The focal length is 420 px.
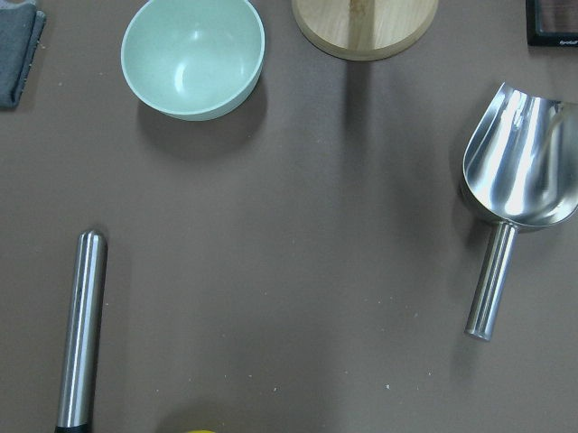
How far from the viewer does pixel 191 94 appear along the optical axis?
42.1 centimetres

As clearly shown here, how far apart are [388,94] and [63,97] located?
0.342 m

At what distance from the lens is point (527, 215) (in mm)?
344

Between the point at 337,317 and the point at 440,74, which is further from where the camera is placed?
the point at 440,74

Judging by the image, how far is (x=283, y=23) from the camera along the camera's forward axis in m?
0.439

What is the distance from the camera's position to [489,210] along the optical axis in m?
0.330

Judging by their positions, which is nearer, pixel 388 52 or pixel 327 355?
pixel 327 355

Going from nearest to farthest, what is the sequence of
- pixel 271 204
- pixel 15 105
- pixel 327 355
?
pixel 327 355
pixel 271 204
pixel 15 105

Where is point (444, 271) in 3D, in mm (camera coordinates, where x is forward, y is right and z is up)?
(371, 137, -50)

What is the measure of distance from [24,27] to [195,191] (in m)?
0.274

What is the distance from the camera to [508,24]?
41.3 cm

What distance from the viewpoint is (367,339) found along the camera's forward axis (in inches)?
14.37

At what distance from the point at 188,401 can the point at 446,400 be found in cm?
22.2

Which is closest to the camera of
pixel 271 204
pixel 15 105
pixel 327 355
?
pixel 327 355

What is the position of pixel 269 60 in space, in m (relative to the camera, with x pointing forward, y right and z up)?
(0.431, -0.021, 0.160)

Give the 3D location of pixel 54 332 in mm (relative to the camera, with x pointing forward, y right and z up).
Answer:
(395, -223, -111)

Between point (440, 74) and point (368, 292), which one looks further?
point (440, 74)

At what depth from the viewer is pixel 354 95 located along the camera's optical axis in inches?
16.30

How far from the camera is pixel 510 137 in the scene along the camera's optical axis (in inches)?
14.48

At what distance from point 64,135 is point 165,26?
155 millimetres

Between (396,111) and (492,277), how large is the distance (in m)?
0.180

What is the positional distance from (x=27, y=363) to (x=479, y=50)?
0.529 meters

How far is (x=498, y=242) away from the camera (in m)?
0.325
